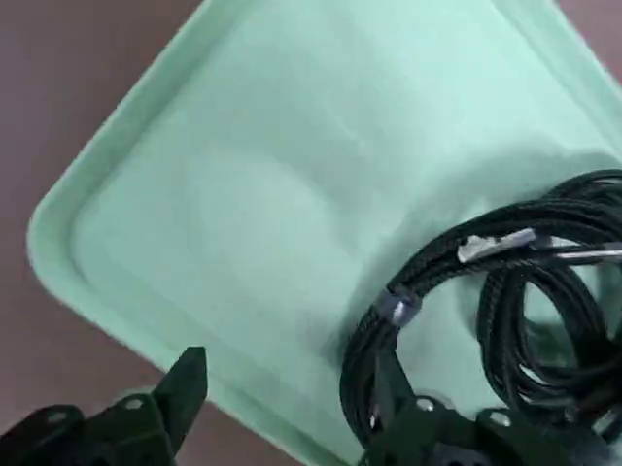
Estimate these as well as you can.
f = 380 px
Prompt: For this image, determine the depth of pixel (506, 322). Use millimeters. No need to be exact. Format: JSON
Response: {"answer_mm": 204}

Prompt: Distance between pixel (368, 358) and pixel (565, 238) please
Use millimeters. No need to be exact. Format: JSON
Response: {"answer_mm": 117}

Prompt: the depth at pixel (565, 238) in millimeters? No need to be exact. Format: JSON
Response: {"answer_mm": 186}

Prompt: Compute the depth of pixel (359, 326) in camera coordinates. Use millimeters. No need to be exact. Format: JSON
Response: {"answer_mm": 207}

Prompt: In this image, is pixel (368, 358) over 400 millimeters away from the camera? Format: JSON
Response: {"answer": false}

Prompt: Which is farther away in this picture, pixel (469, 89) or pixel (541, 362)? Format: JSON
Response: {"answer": "pixel (541, 362)"}

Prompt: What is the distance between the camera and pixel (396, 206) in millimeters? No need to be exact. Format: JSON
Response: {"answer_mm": 204}

